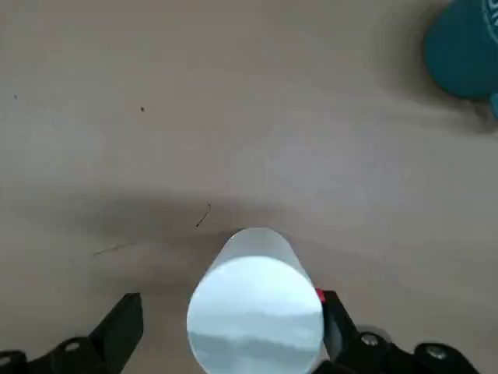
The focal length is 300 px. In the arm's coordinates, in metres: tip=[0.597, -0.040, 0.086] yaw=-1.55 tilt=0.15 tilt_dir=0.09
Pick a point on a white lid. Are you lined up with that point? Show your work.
White lid: at (255, 308)
Where the gripper would land: (233, 293)
Offset right in the picture ≈ 0.011 m
Offset up in the picture ≈ 0.005 m, after correcting for the viewing angle (in raw pixels, the point is below the landing spot)
Picture right, in the arm's axes = (cos(yaw), sin(yaw)) = (cos(-1.55), sin(-1.55)) = (0.021, -1.000)
Picture up, in the arm's axes = (-sin(yaw), cos(yaw)) = (1.000, 0.021)
Move = offset right × picture right + offset up × picture up = 0.011 × (0.021, -1.000) + 0.005 × (1.000, 0.021) = (0.005, -0.011) m
New position = tip + move = (0.597, -0.040) + (0.005, -0.011) = (0.602, -0.051) m
Length of the move = √(0.005² + (-0.011)²) = 0.012 m
Lined up (within 0.02 m)? 0.012 < 0.02, so yes
